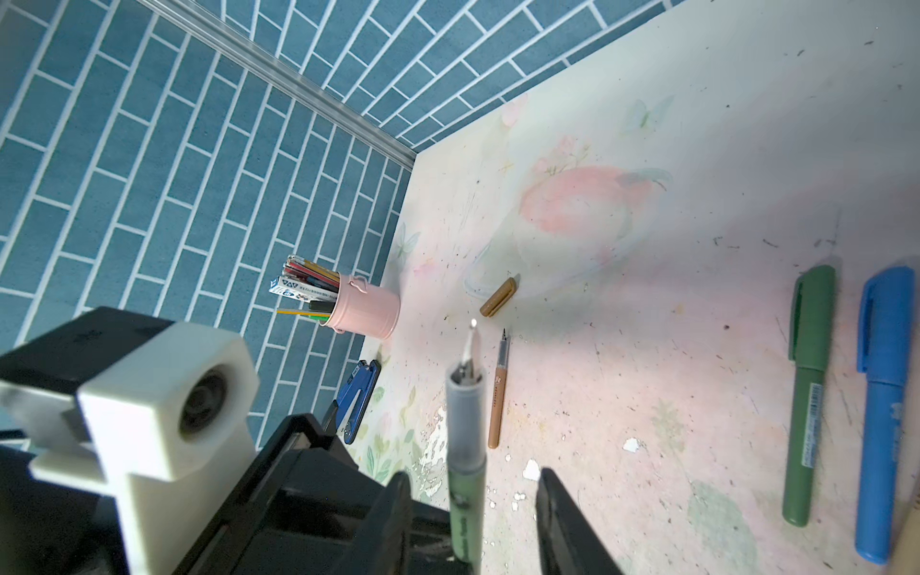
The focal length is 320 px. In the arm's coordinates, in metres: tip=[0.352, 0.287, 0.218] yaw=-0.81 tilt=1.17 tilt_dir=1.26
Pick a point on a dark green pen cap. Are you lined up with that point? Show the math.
Dark green pen cap: at (812, 298)
Going straight down, the gripper lands at: (698, 483)
Error right in the picture ≈ 0.090 m
Error up in the picture ≈ 0.092 m
Picture right, in the arm's axes = (cos(yaw), sin(yaw)) = (cos(-0.81), sin(-0.81)) = (0.689, -0.724)
Picture up, in the arm's axes = (-sin(yaw), cos(yaw)) = (0.724, 0.689)
Move = error right × picture right + error up × picture up = 0.090 × (0.689, -0.724) + 0.092 × (0.724, 0.689) = (0.129, -0.002) m
Target = tip + move = (0.352, 0.287) + (0.129, -0.002) = (0.481, 0.285) m
Distance to move = √(0.129² + (-0.002)²) = 0.129 m
Lined up (within 0.02 m)? 0.129 ≥ 0.02, so no
